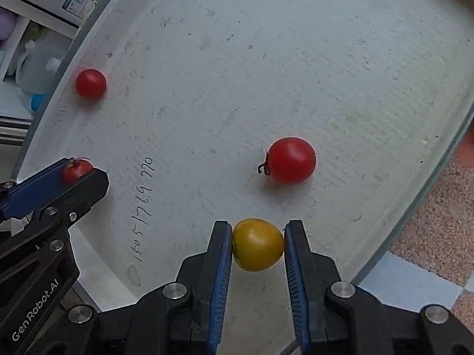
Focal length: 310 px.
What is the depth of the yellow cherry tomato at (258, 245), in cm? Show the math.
Physical size ≈ 2.1 cm
Edges: (258, 218), (258, 271)
Apparent size = 271 - 218 = 53 px
Depth = focal length · physical size / apparent size = 310 · 2.1 / 53 = 12.3 cm
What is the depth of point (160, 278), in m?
0.169
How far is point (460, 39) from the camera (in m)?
0.133
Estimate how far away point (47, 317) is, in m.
0.086
